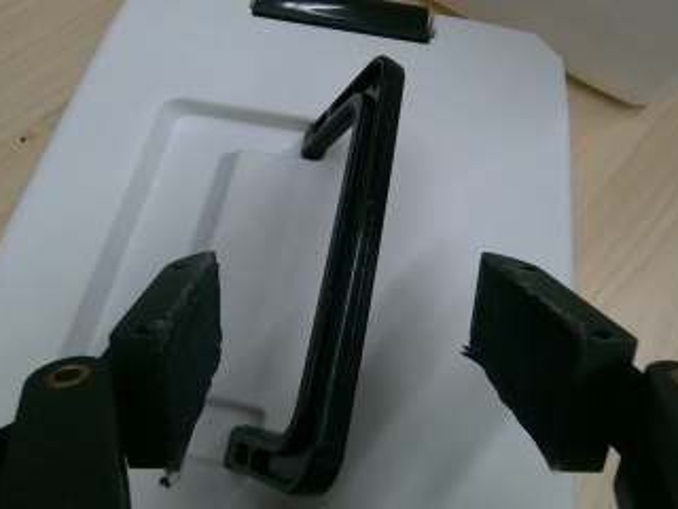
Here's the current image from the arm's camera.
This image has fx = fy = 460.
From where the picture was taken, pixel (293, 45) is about 17.5 cm away.
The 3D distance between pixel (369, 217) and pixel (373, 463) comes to 7.1 cm.
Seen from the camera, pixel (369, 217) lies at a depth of 10.0 cm.
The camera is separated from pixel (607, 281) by 17.5 cm.
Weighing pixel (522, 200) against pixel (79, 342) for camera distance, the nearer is pixel (79, 342).
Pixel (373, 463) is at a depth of 12.8 cm.
